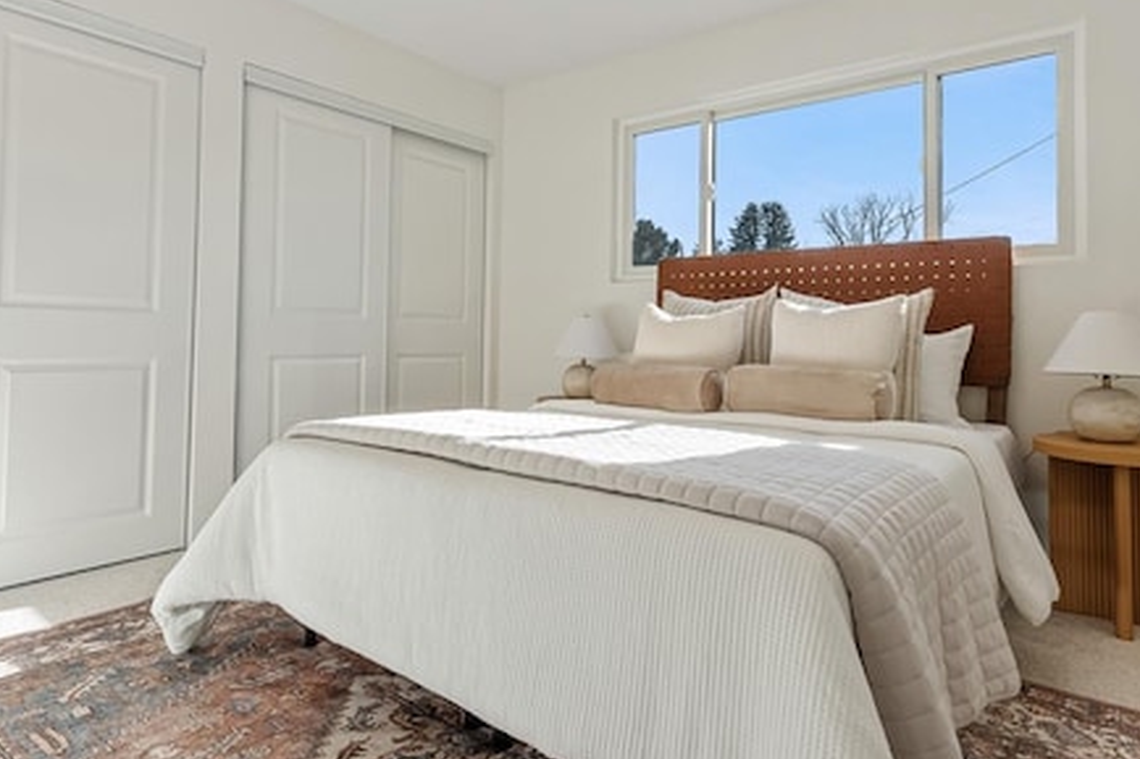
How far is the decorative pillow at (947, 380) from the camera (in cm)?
249.6
